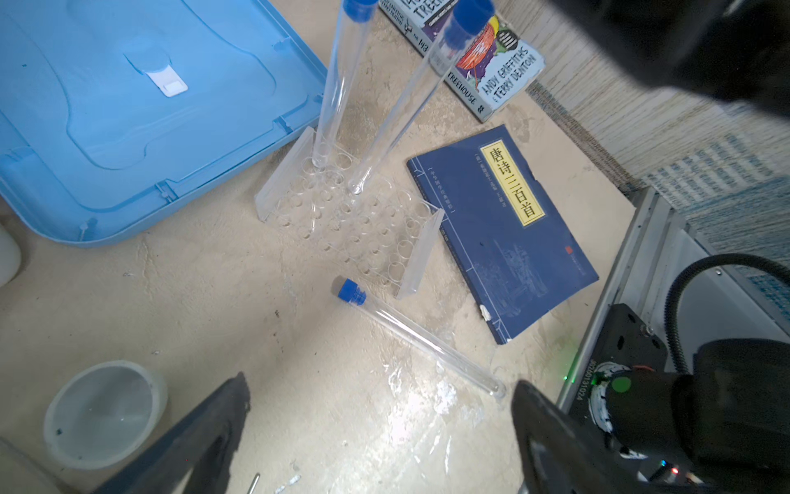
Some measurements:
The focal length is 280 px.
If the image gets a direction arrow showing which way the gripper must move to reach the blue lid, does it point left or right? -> left
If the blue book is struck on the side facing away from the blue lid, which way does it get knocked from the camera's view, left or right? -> left
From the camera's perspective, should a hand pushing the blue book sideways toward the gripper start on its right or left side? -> right
